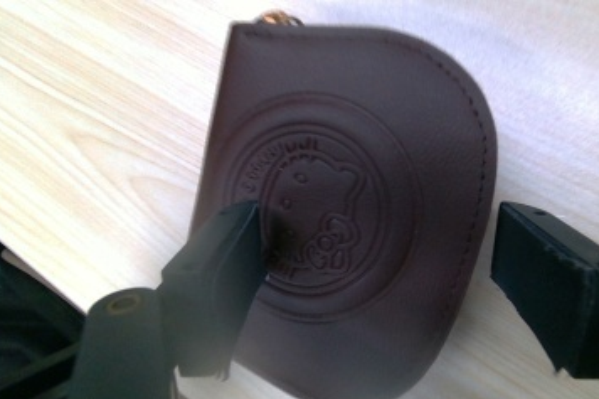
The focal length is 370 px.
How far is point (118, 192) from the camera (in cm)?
16.0
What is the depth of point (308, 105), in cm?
9.9
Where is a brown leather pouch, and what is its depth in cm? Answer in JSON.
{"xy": [354, 137], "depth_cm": 9.6}
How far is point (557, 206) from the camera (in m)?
0.108
